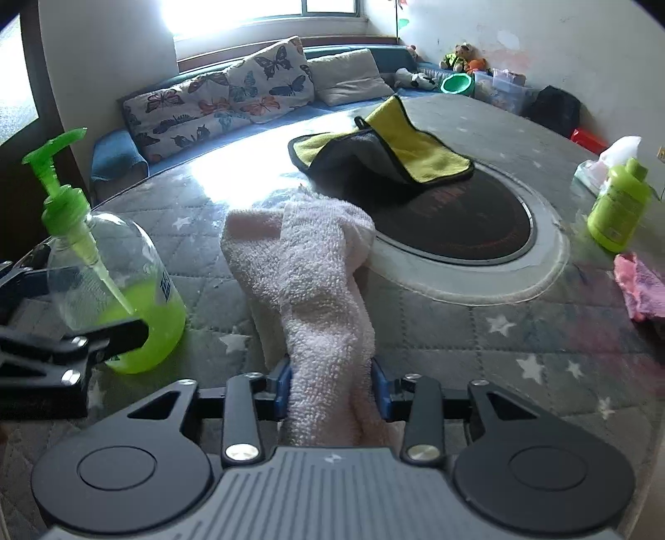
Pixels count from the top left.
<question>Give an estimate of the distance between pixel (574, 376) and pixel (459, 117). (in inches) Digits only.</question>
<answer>22</answer>
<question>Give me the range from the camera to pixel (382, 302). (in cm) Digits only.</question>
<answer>21</answer>
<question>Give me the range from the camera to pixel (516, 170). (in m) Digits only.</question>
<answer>0.37</answer>
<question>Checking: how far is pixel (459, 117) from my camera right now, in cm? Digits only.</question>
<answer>52</answer>
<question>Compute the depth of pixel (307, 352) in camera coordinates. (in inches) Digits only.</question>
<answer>5</answer>
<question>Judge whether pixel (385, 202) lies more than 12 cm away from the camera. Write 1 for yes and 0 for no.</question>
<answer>1</answer>
